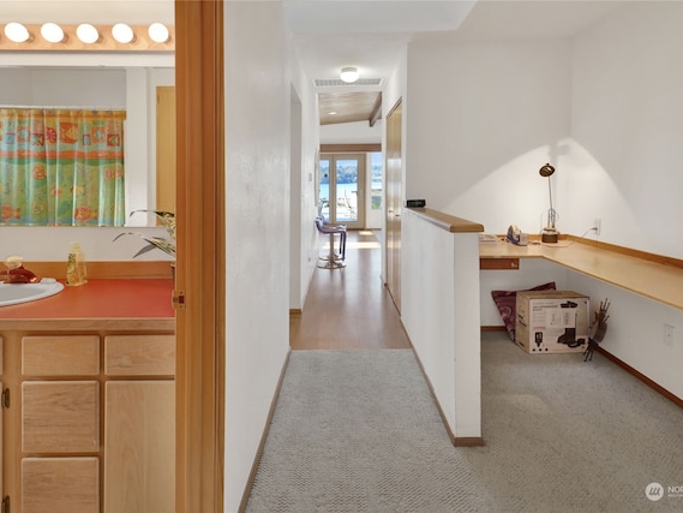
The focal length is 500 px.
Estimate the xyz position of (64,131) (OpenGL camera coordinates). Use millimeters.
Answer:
(-1149, 518, -2090)

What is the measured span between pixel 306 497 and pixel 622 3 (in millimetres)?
3380

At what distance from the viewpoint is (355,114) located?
1014 cm

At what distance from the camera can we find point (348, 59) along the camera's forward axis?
14.8ft

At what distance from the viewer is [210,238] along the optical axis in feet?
4.65

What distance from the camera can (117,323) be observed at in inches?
58.3

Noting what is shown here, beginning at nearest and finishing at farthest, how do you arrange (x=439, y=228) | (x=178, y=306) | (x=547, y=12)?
(x=178, y=306)
(x=439, y=228)
(x=547, y=12)

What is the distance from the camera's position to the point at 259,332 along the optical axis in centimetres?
222

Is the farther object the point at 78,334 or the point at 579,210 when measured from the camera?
the point at 579,210

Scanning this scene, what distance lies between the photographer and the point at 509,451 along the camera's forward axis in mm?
2229

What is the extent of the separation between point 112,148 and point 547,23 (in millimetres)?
3056

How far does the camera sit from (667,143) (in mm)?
2767

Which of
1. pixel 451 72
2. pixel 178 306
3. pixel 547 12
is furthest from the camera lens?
pixel 451 72

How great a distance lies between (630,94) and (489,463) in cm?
247

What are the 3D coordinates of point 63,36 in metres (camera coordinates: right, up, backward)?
(-1.13, 0.90, -2.05)

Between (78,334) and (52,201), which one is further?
(52,201)

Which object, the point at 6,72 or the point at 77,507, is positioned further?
the point at 6,72

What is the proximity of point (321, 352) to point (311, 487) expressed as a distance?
1.66 meters

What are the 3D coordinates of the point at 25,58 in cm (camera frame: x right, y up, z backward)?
(-129, 81, -207)

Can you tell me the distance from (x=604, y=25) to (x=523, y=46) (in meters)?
0.63

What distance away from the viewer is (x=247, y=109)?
6.21 feet

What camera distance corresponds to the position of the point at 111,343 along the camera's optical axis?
151 centimetres

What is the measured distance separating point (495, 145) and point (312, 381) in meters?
2.38
